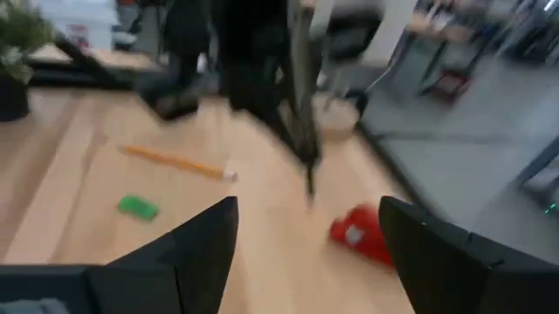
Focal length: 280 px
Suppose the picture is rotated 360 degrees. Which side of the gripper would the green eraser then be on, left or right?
left
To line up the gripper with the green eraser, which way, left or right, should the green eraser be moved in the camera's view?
right
